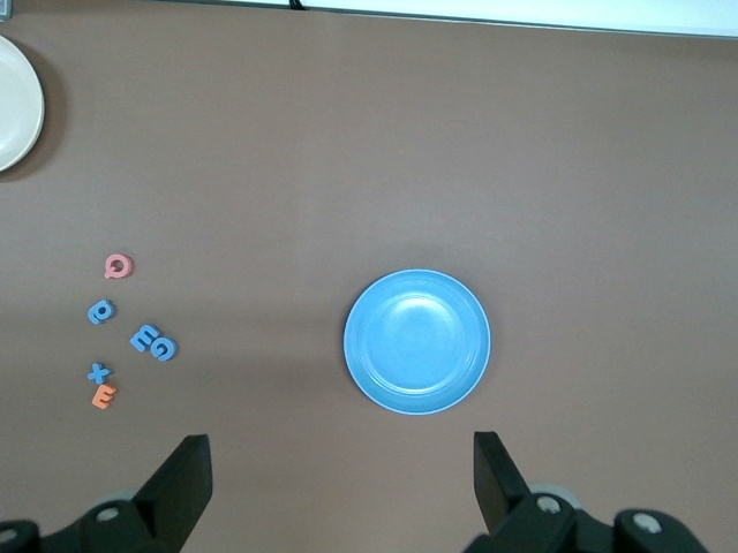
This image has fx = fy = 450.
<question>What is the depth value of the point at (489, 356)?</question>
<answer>The depth is 59.6 cm.</answer>
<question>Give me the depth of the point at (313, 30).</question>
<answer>The depth is 60.7 cm.</answer>
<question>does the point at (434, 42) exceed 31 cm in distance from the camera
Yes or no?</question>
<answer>yes</answer>
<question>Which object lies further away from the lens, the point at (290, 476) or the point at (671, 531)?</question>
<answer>I think the point at (290, 476).</answer>
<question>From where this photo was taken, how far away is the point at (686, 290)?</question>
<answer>I'd say 62.0 cm.</answer>
